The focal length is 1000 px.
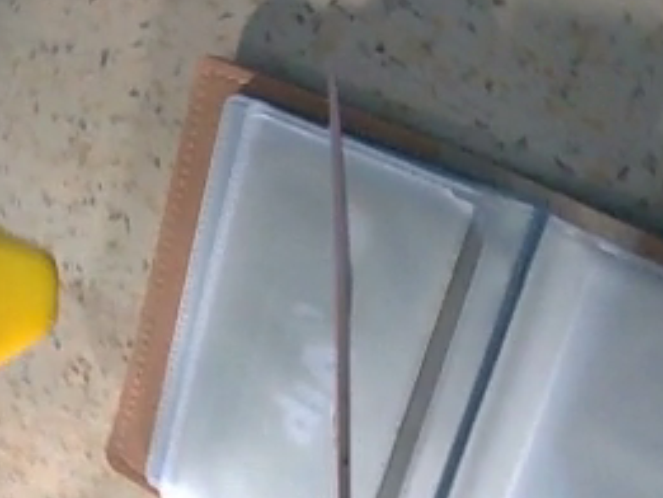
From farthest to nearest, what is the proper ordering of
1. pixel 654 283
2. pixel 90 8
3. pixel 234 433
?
pixel 90 8
pixel 234 433
pixel 654 283

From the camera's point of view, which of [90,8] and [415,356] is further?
[90,8]

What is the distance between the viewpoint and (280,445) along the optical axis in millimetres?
202

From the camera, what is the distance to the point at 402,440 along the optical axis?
187 mm

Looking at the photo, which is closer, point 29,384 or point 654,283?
point 654,283

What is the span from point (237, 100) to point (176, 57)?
2.9cm

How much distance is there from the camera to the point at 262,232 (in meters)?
0.199

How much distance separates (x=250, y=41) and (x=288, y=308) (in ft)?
0.191

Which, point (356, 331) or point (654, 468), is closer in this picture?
point (654, 468)

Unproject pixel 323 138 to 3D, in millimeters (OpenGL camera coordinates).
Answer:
(-1, 21, -189)

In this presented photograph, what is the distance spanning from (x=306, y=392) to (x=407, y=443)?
0.024 m

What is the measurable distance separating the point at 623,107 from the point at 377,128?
0.157 feet

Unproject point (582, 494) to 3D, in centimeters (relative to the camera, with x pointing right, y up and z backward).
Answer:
(4.3, -4.2, -17.0)

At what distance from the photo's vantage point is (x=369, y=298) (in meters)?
0.186

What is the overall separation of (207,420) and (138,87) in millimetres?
79

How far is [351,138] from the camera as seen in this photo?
18.9cm

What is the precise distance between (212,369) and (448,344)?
0.056 m

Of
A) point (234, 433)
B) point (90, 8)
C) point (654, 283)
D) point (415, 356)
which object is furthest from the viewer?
point (90, 8)

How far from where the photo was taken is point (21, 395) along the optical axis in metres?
0.272

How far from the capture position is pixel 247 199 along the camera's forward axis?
200mm

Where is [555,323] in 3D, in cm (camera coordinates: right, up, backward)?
(3.8, -1.3, -16.9)

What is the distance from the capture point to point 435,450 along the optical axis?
0.604 ft

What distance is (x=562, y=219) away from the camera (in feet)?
0.551
